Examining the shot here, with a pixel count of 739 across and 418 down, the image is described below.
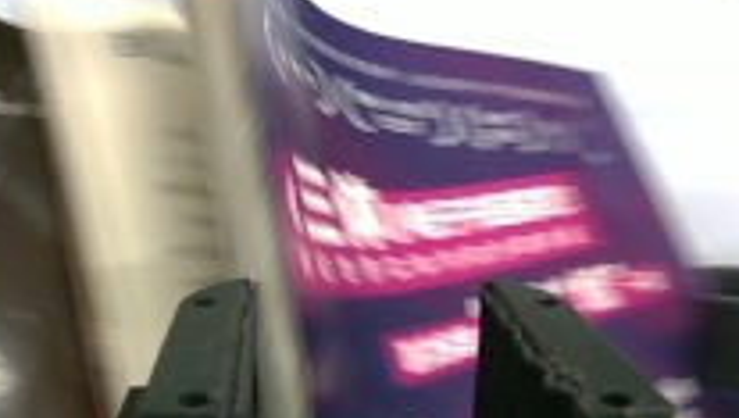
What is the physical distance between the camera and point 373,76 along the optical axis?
0.190 meters

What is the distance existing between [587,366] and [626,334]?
13.1 cm

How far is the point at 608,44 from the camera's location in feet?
1.060

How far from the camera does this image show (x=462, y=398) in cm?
15.6

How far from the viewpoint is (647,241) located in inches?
9.08

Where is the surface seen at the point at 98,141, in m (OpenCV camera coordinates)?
(-0.054, -0.013, 0.151)

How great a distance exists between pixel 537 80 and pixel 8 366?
0.565ft

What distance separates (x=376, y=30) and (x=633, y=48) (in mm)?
146

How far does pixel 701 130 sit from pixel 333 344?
9.79 inches

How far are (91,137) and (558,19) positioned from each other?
20.9 cm

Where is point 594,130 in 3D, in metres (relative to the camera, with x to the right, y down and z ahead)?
(0.068, -0.023, 0.245)

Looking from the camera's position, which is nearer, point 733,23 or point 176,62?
point 176,62

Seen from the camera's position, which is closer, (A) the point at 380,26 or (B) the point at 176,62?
(B) the point at 176,62

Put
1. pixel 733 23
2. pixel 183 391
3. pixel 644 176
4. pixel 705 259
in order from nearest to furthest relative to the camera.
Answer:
pixel 183 391 < pixel 644 176 < pixel 705 259 < pixel 733 23

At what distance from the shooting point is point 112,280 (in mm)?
135

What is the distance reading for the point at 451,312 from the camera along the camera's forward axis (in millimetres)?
167

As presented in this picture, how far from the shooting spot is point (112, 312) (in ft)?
0.433

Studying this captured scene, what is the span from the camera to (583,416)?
0.234ft

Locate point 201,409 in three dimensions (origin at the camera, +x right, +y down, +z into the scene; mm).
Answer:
(-16, 19, 71)

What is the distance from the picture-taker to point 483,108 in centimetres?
21.6

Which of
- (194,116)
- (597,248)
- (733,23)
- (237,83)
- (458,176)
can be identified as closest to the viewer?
(237,83)

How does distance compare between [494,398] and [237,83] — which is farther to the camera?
[237,83]

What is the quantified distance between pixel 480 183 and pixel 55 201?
10.5 cm
